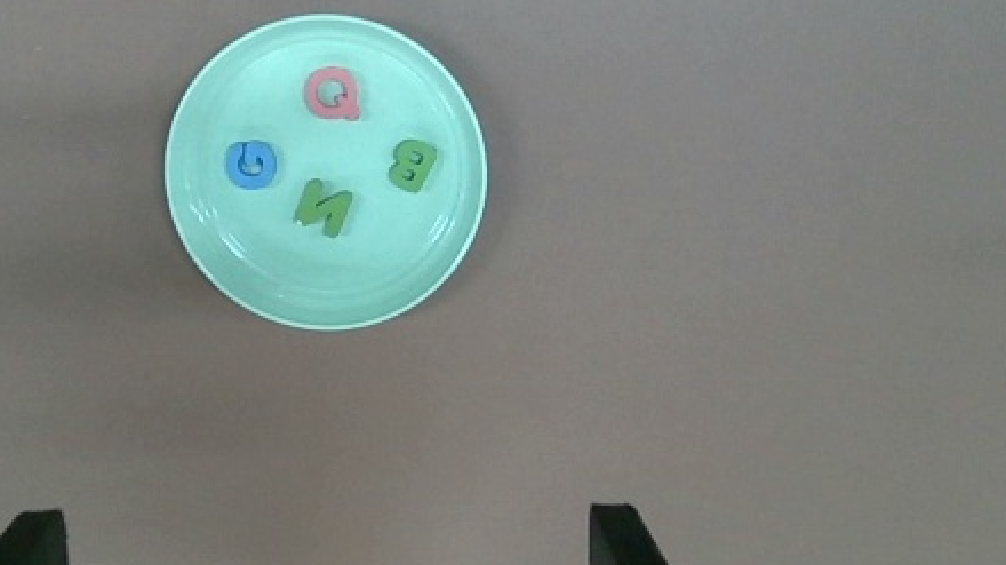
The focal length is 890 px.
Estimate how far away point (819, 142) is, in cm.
56.1
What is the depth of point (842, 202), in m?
0.569
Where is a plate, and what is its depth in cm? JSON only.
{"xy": [323, 163], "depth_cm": 56.7}
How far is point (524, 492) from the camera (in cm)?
62.2
